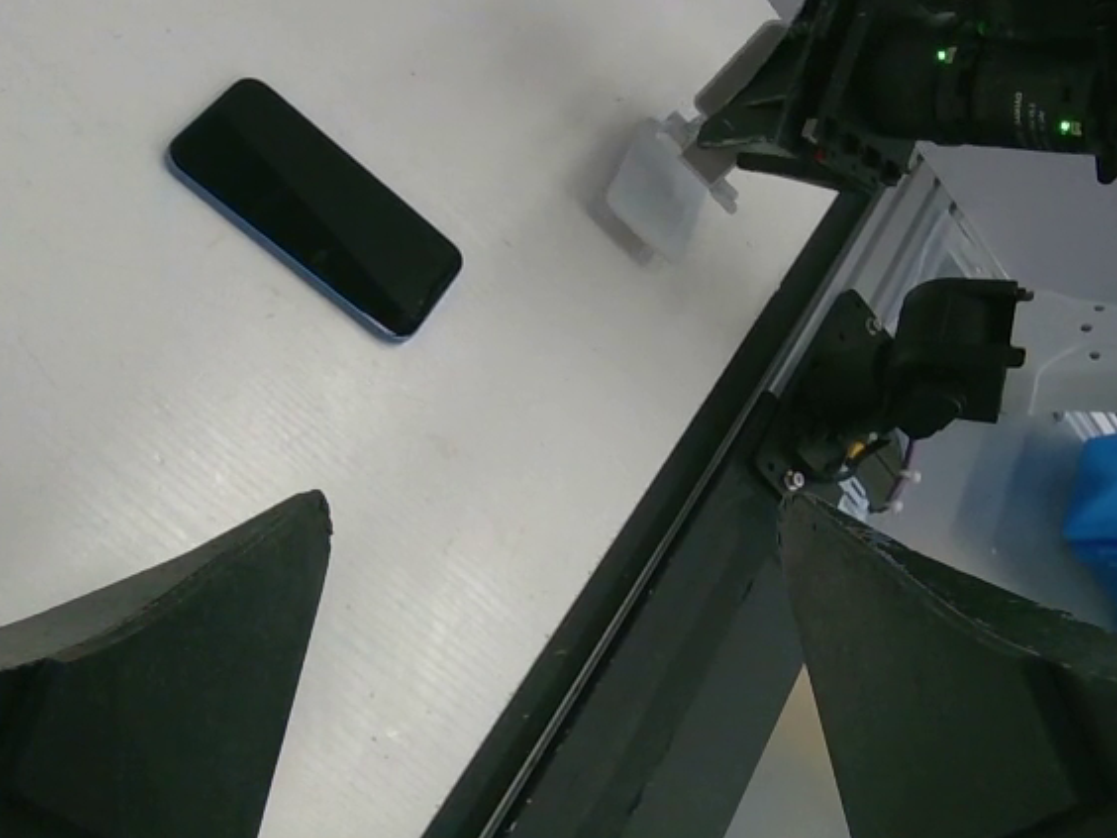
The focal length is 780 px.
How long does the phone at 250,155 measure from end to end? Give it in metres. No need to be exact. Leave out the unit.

0.14

